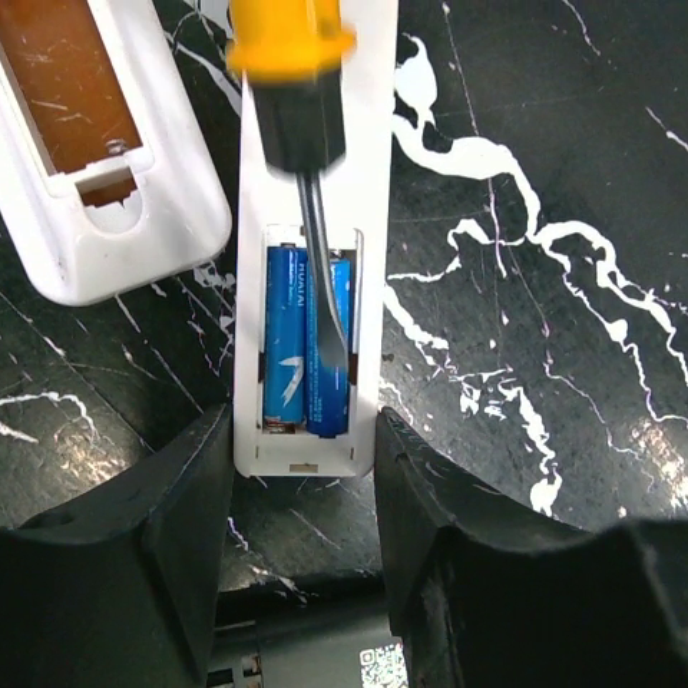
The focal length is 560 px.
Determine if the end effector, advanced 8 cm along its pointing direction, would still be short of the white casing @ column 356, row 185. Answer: No
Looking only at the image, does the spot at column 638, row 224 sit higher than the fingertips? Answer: Yes
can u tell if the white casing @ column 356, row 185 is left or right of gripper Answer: Right
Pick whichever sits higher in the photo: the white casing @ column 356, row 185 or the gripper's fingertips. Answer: The white casing @ column 356, row 185
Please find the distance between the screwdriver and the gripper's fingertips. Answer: Approximately 9.6 cm
